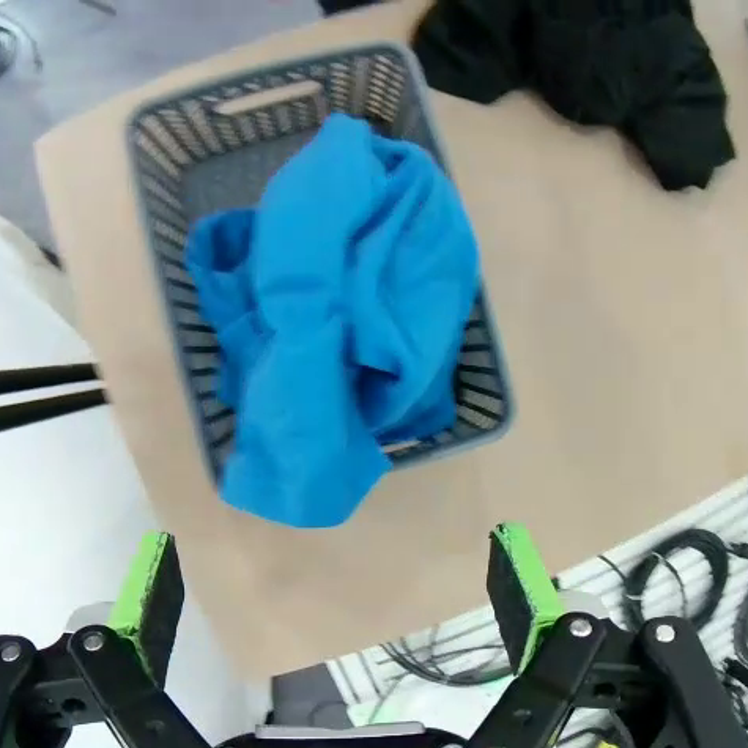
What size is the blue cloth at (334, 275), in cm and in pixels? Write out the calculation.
Actual size: about 21.2 cm
Edge pixels: (313, 137), (368, 492)
Size in the image = sqrt((368 - 313)^2 + (492 - 137)^2) = 359 px
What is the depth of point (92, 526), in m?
0.78
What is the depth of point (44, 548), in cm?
65.7
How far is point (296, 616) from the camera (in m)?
0.53
